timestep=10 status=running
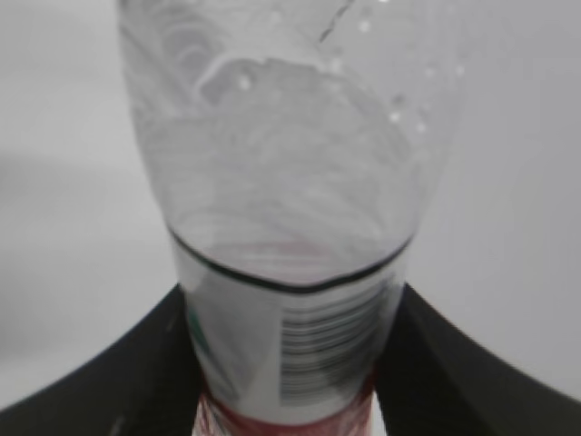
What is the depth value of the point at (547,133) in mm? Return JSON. {"answer_mm": 351}
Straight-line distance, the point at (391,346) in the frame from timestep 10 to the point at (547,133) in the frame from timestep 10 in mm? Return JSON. {"answer_mm": 324}
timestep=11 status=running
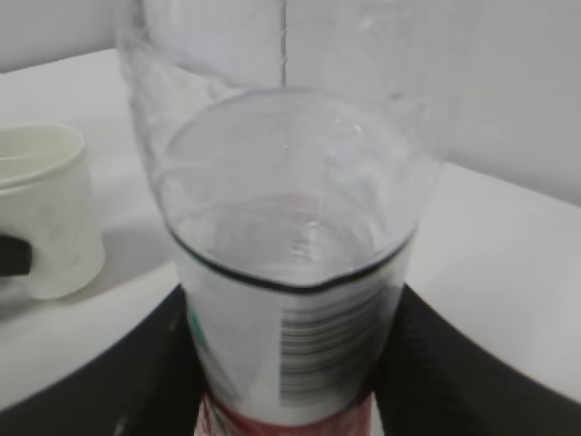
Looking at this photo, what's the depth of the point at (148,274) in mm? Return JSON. {"answer_mm": 304}
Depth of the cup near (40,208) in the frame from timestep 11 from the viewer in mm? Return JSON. {"answer_mm": 251}
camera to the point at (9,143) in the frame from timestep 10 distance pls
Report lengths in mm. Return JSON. {"answer_mm": 333}
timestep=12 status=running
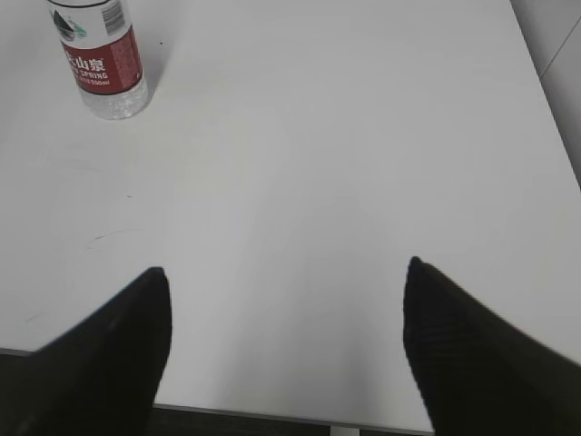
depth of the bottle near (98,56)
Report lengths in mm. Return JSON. {"answer_mm": 388}
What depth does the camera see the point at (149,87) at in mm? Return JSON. {"answer_mm": 487}
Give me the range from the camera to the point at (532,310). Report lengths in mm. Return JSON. {"answer_mm": 360}
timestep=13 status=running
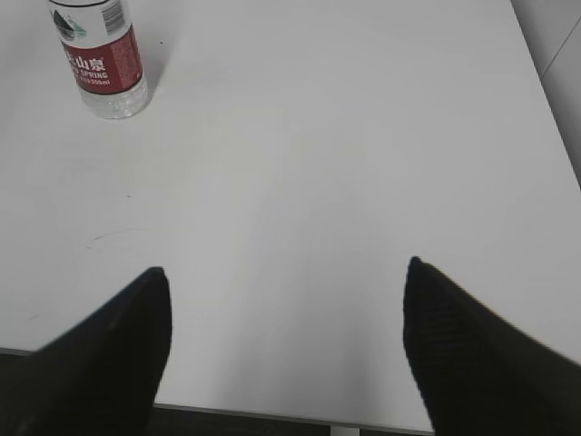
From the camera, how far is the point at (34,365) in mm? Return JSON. {"answer_mm": 75}
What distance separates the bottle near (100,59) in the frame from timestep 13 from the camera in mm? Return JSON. {"answer_mm": 391}
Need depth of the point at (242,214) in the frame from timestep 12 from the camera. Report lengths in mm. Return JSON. {"answer_mm": 396}
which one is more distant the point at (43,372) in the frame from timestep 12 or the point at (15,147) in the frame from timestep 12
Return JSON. {"answer": "point at (15,147) in the frame from timestep 12"}
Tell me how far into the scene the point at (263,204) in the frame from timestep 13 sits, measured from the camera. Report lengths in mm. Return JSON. {"answer_mm": 403}
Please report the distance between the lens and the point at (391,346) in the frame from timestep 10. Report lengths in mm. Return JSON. {"answer_mm": 94}
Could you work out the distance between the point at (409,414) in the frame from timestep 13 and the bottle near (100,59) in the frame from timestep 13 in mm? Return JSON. {"answer_mm": 375}
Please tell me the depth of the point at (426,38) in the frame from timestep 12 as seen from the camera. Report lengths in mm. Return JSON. {"answer_mm": 575}
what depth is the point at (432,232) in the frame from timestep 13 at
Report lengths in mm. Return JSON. {"answer_mm": 397}
